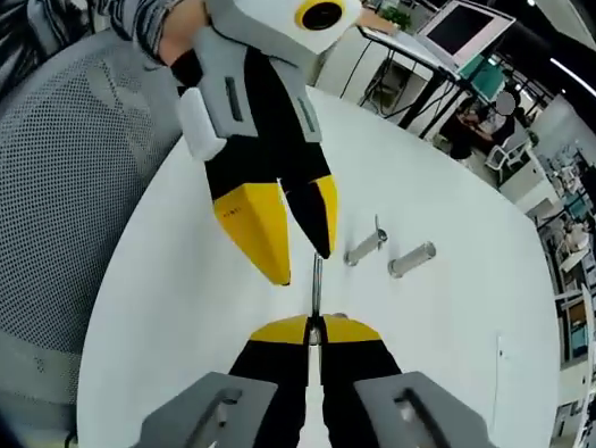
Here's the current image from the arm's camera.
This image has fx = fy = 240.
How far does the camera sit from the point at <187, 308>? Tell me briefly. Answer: 0.186 m or so.
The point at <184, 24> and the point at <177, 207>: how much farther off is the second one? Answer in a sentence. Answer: My estimate is 0.136 m.
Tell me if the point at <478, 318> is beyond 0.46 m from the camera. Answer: No
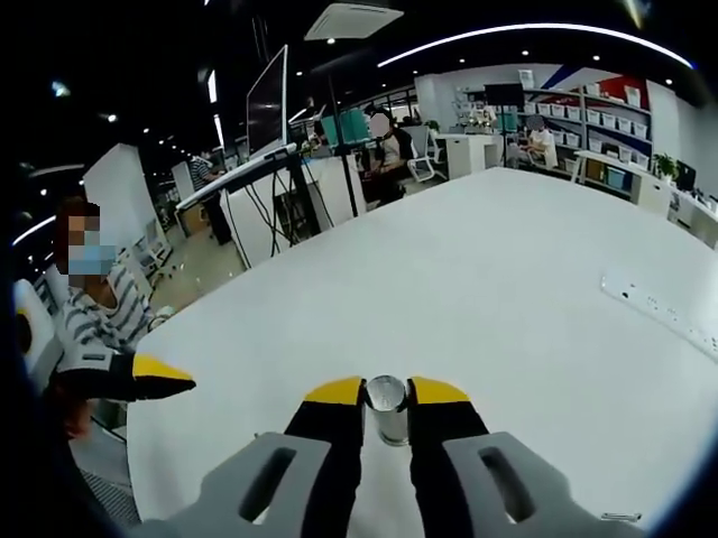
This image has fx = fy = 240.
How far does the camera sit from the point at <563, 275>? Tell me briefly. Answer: 0.221 m or so.
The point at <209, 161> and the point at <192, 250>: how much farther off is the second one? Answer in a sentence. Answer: My estimate is 0.898 m.
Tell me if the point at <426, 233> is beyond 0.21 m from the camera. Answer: Yes
